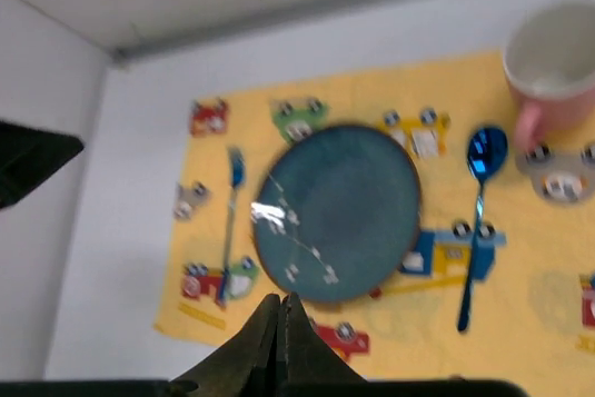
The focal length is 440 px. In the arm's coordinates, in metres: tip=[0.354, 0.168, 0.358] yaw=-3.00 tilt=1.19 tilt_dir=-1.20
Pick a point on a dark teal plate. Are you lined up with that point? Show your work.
Dark teal plate: pixel (338, 229)
Going straight down, the gripper lands at: (470, 336)
Offset right in the picture ≈ -0.131 m
Offset up in the picture ≈ 0.128 m
Picture right, in the arm's axes = (cos(yaw), sin(yaw)) = (cos(-3.00), sin(-3.00)) = (-0.990, -0.141)
Picture up, in the arm's axes = (-sin(yaw), cos(yaw)) = (0.141, -0.990)
Move = offset right * picture right + offset up * picture up = -0.131 * (-0.990, -0.141) + 0.128 * (0.141, -0.990) = (0.148, -0.108) m
Goal = tip + move = (0.354, 0.168) + (0.148, -0.108) = (0.502, 0.060) m
Distance to move = sqrt(0.148^2 + (-0.108)^2) = 0.183 m
Lined up (within 0.02 m)? 0.183 >= 0.02, so no
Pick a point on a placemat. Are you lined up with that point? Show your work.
Placemat: pixel (548, 330)
Going straight down, the gripper lands at: (470, 336)
Offset right in the picture ≈ 0.069 m
Offset up in the picture ≈ 0.002 m
Picture right, in the arm's axes = (cos(yaw), sin(yaw)) = (cos(-3.00), sin(-3.00)) = (-0.990, -0.141)
Picture up, in the arm's axes = (-sin(yaw), cos(yaw)) = (0.141, -0.990)
Move = offset right * picture right + offset up * picture up = 0.069 * (-0.990, -0.141) + 0.002 * (0.141, -0.990) = (-0.068, -0.012) m
Goal = tip + move = (0.354, 0.168) + (-0.068, -0.012) = (0.286, 0.156) m
Distance to move = sqrt((-0.068)^2 + (-0.012)^2) = 0.069 m
Lined up (within 0.02 m)? 0.069 >= 0.02, so no
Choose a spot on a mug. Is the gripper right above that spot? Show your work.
Mug: pixel (561, 55)
Going straight down, the gripper lands at: (470, 336)
Offset right in the picture ≈ 0.115 m
Offset up in the picture ≈ 0.244 m
Picture right, in the arm's axes = (cos(yaw), sin(yaw)) = (cos(-3.00), sin(-3.00)) = (-0.990, -0.141)
Picture up, in the arm's axes = (-sin(yaw), cos(yaw)) = (0.141, -0.990)
Move = offset right * picture right + offset up * picture up = 0.115 * (-0.990, -0.141) + 0.244 * (0.141, -0.990) = (-0.079, -0.258) m
Goal = tip + move = (0.354, 0.168) + (-0.079, -0.258) = (0.275, -0.090) m
Distance to move = sqrt((-0.079)^2 + (-0.258)^2) = 0.270 m
Lined up (within 0.02 m)? 0.270 >= 0.02, so no
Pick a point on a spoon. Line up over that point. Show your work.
Spoon: pixel (487, 152)
Going straight down, the gripper lands at: (470, 336)
Offset right in the picture ≈ 0.039 m
Offset up in the picture ≈ 0.182 m
Picture right, in the arm's axes = (cos(yaw), sin(yaw)) = (cos(-3.00), sin(-3.00)) = (-0.990, -0.141)
Picture up, in the arm's axes = (-sin(yaw), cos(yaw)) = (0.141, -0.990)
Move = offset right * picture right + offset up * picture up = 0.039 * (-0.990, -0.141) + 0.182 * (0.141, -0.990) = (-0.013, -0.186) m
Goal = tip + move = (0.354, 0.168) + (-0.013, -0.186) = (0.341, -0.018) m
Distance to move = sqrt((-0.013)^2 + (-0.186)^2) = 0.186 m
Lined up to begin with (within 0.02 m)? 0.186 >= 0.02, so no
